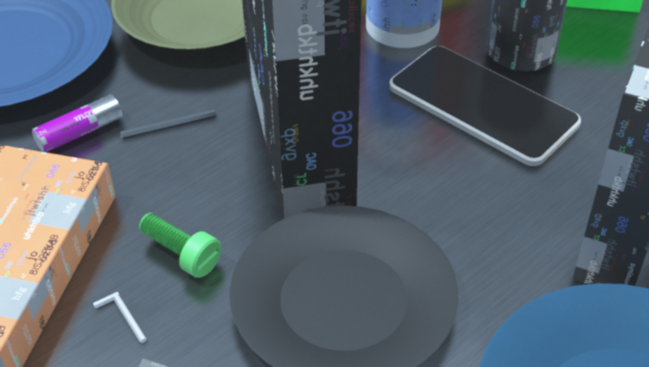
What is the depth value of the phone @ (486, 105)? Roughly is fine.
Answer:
0.80 m
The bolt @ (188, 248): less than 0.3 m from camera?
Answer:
No
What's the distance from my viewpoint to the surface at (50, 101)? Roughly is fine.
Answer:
0.82 m
